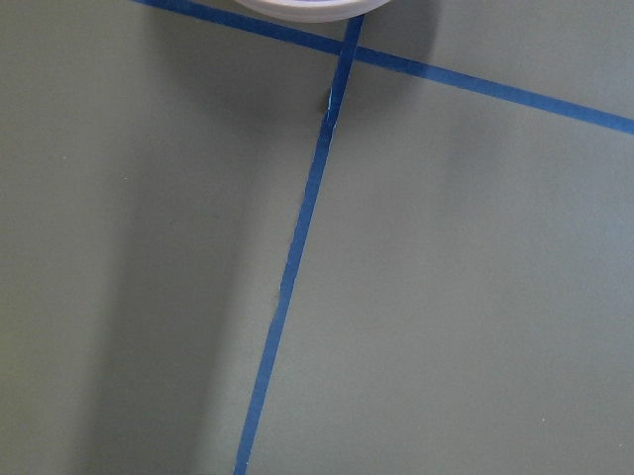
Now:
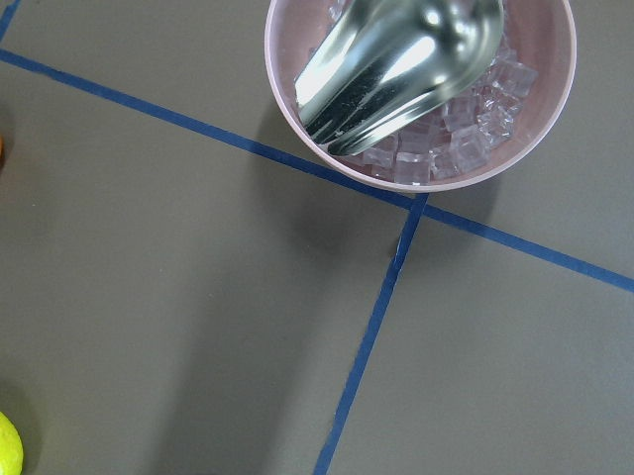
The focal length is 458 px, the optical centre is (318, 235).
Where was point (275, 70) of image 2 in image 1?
out of view
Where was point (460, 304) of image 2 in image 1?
[403, 157]
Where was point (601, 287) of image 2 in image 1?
[556, 120]
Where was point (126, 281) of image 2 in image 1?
[26, 175]
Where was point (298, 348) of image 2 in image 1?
[232, 226]
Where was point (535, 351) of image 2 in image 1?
[486, 199]
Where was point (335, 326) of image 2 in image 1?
[269, 197]
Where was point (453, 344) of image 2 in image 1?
[398, 202]
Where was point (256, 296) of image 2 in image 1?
[176, 174]
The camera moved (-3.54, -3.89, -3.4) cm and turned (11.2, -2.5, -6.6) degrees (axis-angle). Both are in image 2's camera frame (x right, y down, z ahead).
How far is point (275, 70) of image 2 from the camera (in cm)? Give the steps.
Same point in image 1: out of view, so can't triangulate
Depth by eye ≈ 30.5 cm
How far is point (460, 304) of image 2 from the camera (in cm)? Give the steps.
Same point in image 1: (403, 157)
Lens distortion: small
With the camera's turn undone = (403, 157) rotated by (-11.2, 2.5, 6.6) degrees = (426, 258)
Shift in y = 258 - 304 = -46 px
Pixels from centre = 258 - 235 = 23 px
Depth = (focal length * move down - pixels from centre * move ahead) / shift = (458 * (-3.89) - 23 * (-3.4)) / (-46) = (-1781.62 - (-78.2)) / (-46) = -1703.42 / (-46) = 37.0 cm
